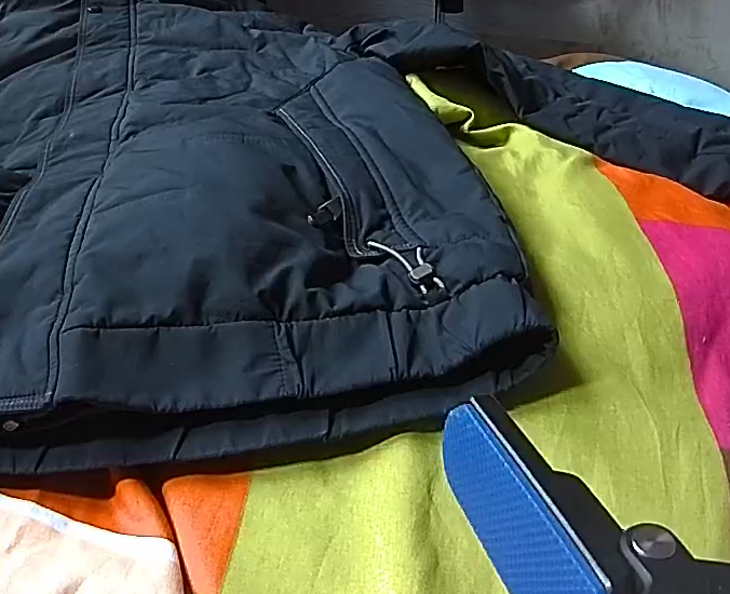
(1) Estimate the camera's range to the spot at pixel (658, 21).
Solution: about 178.3 cm
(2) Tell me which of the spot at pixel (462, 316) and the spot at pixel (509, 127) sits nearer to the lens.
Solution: the spot at pixel (462, 316)
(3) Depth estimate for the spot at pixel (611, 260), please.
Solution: about 36.8 cm
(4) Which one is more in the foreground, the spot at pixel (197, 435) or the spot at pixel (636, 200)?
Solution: the spot at pixel (197, 435)
